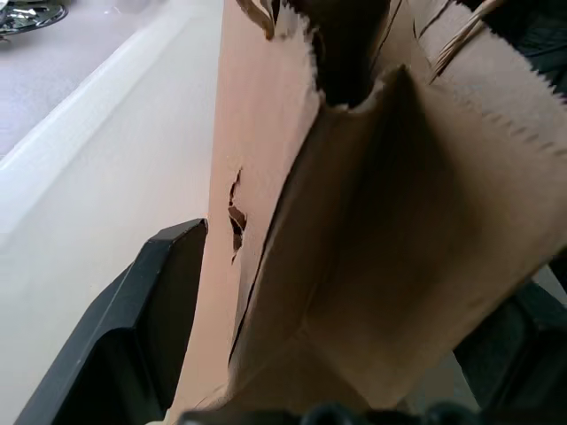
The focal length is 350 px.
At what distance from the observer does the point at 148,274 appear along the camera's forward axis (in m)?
0.067

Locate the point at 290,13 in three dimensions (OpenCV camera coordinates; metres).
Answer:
(0.002, -0.036, 0.061)

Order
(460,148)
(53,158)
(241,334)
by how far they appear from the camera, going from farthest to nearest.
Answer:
(53,158) > (241,334) > (460,148)

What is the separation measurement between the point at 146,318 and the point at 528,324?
6.8cm

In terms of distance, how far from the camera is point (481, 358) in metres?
0.071

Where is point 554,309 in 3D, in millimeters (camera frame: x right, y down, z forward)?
(50, 17, 63)

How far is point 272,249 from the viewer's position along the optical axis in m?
0.061

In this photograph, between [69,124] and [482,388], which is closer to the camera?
[482,388]

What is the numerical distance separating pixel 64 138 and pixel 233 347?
24.7cm

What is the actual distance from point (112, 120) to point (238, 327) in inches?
9.90

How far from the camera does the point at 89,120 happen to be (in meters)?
0.274

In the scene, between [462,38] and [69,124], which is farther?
[69,124]

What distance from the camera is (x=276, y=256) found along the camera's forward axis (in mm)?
63

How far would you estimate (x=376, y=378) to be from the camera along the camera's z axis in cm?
8.6

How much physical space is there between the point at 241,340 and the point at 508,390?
0.179 feet

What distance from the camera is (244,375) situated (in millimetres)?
89

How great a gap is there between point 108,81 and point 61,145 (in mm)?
94

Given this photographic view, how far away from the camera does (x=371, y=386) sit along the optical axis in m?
0.089

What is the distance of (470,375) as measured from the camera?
0.074m

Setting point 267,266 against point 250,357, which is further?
point 250,357

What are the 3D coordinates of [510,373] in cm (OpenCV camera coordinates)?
(4.4, 3.0, 6.6)

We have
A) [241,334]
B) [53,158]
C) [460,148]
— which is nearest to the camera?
[460,148]
